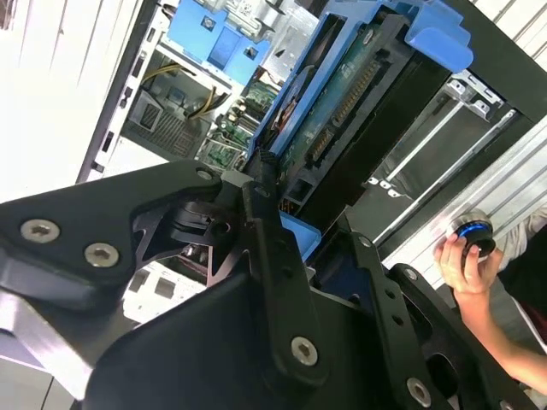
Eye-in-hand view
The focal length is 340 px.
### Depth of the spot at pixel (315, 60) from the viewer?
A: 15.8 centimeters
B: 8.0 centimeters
A

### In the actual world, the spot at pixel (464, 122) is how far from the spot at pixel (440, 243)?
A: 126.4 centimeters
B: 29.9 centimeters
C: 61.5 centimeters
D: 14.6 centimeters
B

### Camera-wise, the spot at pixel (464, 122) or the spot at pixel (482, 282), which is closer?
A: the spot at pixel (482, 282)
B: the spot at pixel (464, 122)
B

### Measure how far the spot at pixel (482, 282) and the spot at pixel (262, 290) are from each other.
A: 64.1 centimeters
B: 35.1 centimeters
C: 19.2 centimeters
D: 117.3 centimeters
A

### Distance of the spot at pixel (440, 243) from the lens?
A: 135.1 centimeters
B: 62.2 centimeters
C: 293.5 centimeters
B

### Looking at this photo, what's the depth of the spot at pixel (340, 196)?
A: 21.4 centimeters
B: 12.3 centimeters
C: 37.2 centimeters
B

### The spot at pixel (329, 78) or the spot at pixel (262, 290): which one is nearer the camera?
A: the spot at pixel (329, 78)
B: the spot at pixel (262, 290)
B

